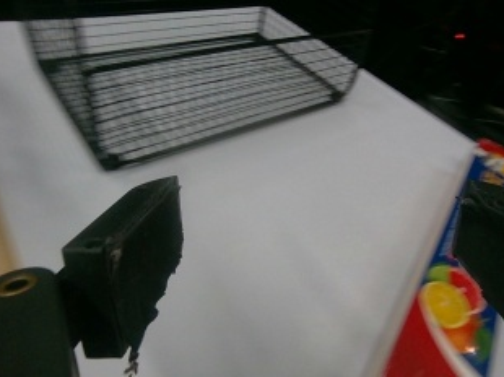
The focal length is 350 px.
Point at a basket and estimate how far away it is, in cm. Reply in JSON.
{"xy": [189, 77], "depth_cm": 44.3}
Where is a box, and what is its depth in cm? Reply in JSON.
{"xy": [447, 311], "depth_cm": 21.5}
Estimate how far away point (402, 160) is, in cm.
41.3
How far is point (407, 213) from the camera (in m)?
0.35
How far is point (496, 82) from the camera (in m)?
1.74
